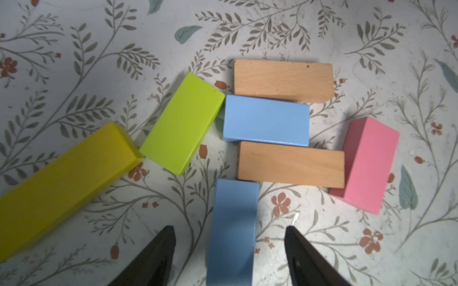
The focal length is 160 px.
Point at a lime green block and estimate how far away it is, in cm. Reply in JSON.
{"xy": [174, 139], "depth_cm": 10.4}
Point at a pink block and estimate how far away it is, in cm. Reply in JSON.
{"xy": [371, 140], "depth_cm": 11.8}
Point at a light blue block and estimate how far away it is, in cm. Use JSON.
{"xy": [258, 119], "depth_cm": 11.2}
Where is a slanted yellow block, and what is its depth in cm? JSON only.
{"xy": [64, 186], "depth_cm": 9.6}
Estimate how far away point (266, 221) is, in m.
0.118
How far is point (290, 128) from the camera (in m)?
0.113
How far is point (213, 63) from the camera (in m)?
0.128
